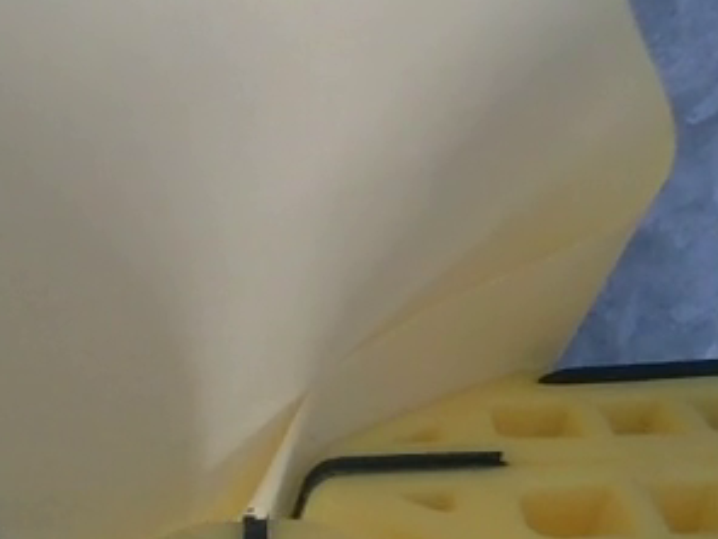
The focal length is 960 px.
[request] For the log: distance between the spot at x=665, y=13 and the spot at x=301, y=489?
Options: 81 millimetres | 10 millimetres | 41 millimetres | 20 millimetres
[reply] 81 millimetres
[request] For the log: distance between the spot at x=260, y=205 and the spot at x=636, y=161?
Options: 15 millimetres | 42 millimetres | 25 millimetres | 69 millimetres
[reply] 69 millimetres
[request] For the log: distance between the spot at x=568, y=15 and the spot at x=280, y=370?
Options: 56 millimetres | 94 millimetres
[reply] 56 millimetres
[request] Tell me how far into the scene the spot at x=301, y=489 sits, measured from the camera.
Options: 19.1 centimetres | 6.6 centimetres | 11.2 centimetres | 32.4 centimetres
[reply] 11.2 centimetres
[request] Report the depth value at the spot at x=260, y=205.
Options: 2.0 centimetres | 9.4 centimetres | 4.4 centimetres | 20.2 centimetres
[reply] 9.4 centimetres
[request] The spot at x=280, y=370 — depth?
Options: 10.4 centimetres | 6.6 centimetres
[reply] 10.4 centimetres
